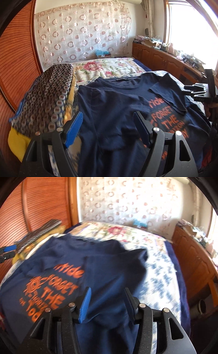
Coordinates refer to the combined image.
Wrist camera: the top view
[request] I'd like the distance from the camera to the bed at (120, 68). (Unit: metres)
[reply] Roughly 1.080 metres from the viewpoint.
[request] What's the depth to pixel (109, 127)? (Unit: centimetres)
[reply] I'd say 17.9 centimetres.
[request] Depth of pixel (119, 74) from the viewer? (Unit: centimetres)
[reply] Approximately 94.8 centimetres.
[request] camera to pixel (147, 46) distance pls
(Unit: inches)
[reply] Looks like 59.2 inches.
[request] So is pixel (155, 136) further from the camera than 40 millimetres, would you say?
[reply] Yes.
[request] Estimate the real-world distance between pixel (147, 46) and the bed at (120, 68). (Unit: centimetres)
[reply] Looks like 104.7 centimetres.
